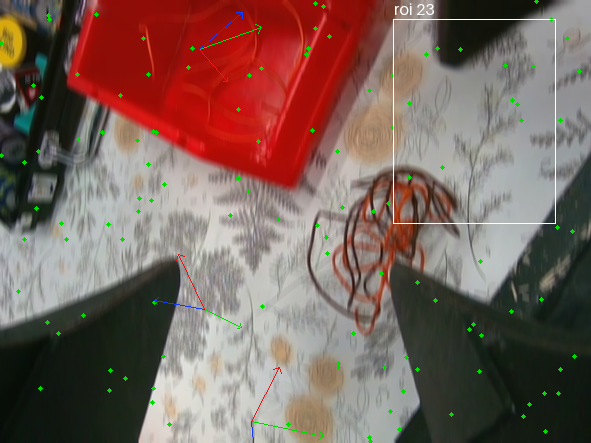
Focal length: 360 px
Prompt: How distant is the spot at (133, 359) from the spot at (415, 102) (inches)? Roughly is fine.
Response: 8 in

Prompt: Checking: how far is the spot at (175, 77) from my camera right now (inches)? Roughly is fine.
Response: 12 in

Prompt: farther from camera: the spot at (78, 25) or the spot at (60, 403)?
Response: The spot at (78, 25)

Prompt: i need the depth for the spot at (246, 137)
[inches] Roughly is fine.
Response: 11 in

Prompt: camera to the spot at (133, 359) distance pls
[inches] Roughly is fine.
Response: 4 in

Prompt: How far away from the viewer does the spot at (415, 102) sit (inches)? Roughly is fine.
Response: 9 in

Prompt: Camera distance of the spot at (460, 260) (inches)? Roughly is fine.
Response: 9 in

